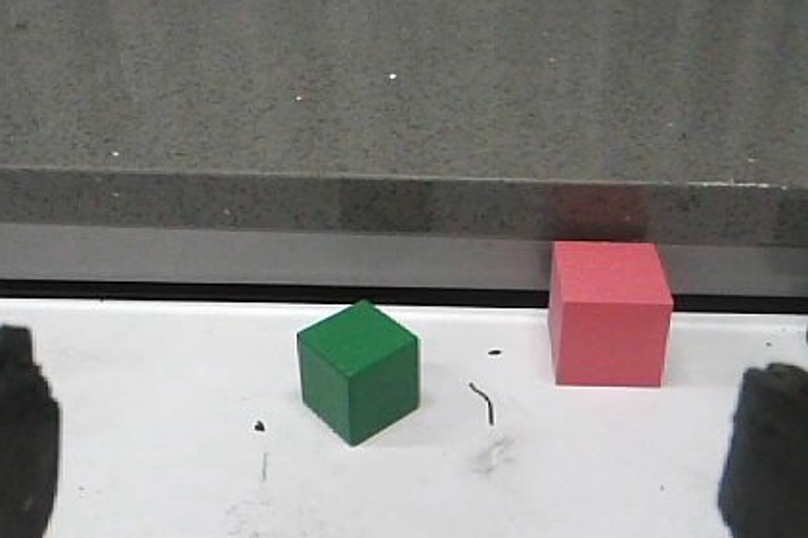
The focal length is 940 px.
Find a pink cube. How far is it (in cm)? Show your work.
Pixel: (609, 305)
Opposite edges: (609, 383), (613, 243)
Apparent span = √((613 - 609)² + (383 - 243)²) = 140 px
Physical span ≈ 8.0 cm
Distance from the camera = focal length × physical span / apparent span = 940 × 8.0 / 140 = 53.7 cm
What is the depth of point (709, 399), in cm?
52.7
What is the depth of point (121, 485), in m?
0.475
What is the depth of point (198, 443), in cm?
50.0
